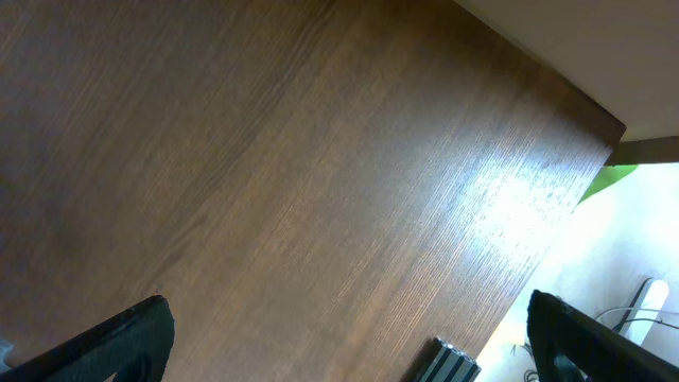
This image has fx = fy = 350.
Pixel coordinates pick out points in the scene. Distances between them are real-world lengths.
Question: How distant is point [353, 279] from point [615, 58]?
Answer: 37.7 centimeters.

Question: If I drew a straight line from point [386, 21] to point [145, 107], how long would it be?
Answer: 29.9 centimeters.

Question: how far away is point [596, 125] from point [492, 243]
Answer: 20.3 centimeters.

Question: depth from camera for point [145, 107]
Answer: 39.3 centimeters.

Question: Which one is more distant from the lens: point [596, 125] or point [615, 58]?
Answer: Point [596, 125].

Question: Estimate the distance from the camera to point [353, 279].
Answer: 42.4 centimeters.

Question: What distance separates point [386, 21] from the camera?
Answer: 41.0 centimeters.

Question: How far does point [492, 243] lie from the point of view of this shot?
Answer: 43.7 centimeters.

